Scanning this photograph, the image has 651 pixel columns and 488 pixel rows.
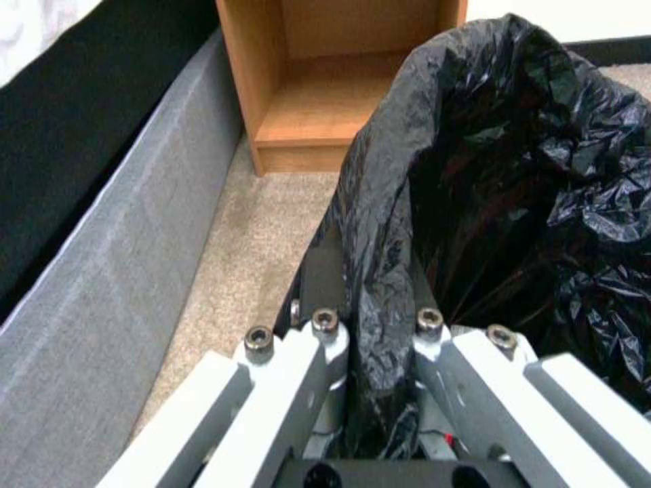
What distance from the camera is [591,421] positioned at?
0.067 m

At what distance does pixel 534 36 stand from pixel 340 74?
692mm

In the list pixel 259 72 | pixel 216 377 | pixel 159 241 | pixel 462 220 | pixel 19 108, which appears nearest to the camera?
pixel 216 377

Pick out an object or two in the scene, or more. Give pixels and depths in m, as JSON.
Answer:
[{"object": "crinkled black bag", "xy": [516, 204], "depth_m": 0.191}]

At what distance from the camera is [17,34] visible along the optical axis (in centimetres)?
28.4

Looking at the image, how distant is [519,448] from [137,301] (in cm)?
47.4

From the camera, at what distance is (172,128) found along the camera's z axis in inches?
20.95

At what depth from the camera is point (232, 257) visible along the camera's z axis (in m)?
0.600

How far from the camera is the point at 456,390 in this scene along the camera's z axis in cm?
8.3

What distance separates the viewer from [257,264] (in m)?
0.585

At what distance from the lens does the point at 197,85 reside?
616mm

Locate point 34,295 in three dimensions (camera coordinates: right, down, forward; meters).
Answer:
(-0.305, 0.043, 0.344)

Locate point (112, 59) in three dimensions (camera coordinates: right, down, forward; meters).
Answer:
(-0.299, -0.191, 0.462)

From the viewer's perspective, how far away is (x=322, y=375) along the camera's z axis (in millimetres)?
89

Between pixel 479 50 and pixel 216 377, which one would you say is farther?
pixel 479 50

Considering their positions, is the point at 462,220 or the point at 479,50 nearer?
the point at 479,50

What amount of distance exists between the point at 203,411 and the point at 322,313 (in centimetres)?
3.9
